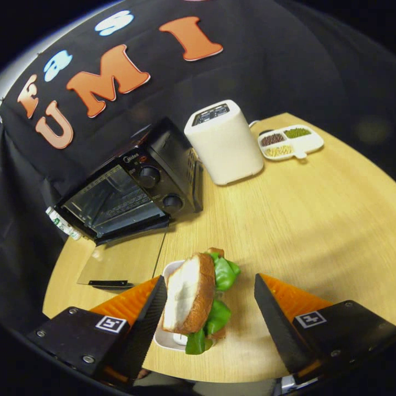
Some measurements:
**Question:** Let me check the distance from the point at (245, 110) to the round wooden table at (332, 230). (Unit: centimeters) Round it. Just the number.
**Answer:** 60

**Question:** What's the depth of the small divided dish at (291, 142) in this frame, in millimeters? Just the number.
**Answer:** 364

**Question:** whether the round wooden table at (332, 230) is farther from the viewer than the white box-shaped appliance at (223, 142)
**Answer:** nope

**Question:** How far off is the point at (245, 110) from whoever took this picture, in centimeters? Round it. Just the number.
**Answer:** 60

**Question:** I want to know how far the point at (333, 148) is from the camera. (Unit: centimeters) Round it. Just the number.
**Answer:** 31

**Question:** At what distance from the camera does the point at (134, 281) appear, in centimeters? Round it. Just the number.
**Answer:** 32

